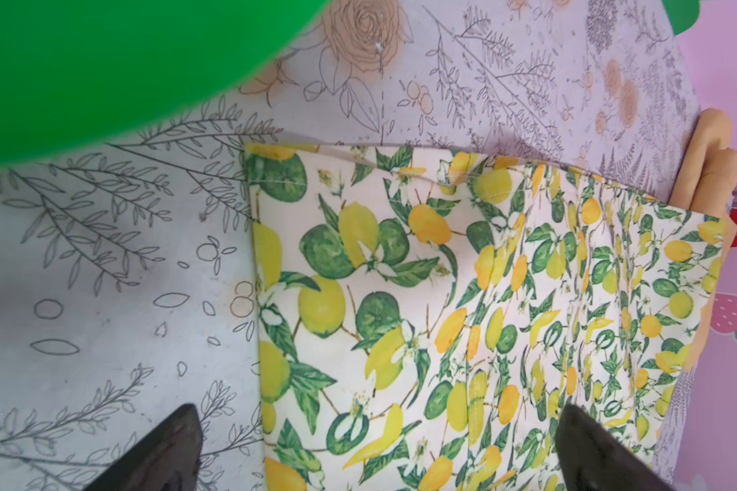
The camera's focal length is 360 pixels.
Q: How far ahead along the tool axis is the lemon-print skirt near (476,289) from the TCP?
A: 9 centimetres
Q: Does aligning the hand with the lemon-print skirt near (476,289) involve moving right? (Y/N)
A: Y
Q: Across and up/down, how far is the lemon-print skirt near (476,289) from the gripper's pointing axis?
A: right: 5 centimetres, down: 3 centimetres
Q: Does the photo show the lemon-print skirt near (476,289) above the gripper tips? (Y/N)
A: Y
